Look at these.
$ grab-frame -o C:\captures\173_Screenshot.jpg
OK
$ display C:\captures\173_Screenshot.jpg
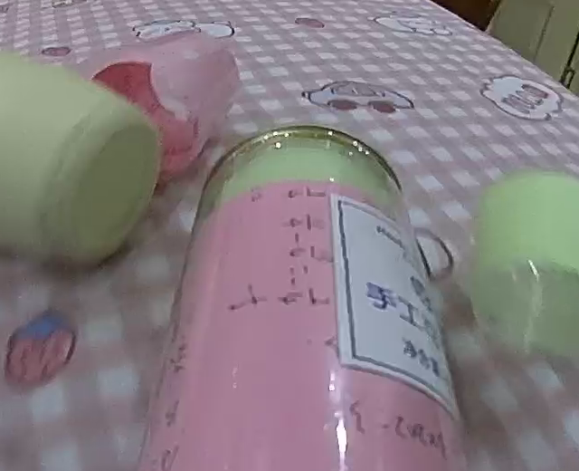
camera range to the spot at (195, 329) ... 4.2 inches
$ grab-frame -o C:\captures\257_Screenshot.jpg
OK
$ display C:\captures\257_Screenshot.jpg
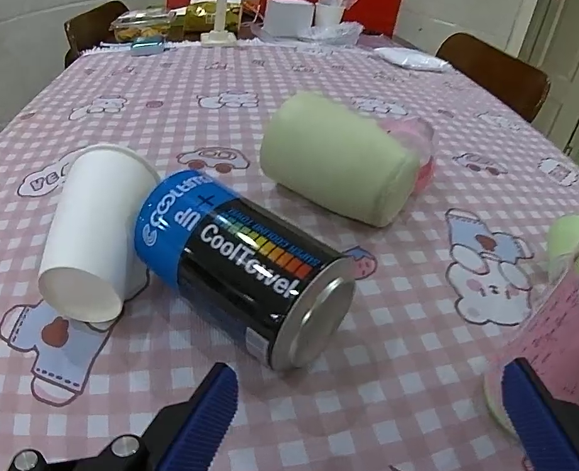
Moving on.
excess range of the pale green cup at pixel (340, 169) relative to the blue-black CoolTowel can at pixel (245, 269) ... 3.7 inches
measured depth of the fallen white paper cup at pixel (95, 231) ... 7.4 inches
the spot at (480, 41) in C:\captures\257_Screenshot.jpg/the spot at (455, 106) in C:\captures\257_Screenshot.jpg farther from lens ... The spot at (480, 41) in C:\captures\257_Screenshot.jpg
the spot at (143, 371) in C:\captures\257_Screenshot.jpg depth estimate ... 7.3 inches
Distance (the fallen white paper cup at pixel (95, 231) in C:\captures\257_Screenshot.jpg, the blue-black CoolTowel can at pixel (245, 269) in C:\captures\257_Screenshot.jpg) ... 3.6 inches
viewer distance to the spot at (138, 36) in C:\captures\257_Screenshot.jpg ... 29.1 inches
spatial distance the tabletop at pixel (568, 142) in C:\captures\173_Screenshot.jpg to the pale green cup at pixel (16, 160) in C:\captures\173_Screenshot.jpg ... 13.3 inches
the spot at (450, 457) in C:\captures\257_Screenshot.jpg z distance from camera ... 6.2 inches
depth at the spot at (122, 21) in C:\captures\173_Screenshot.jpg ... 17.6 inches
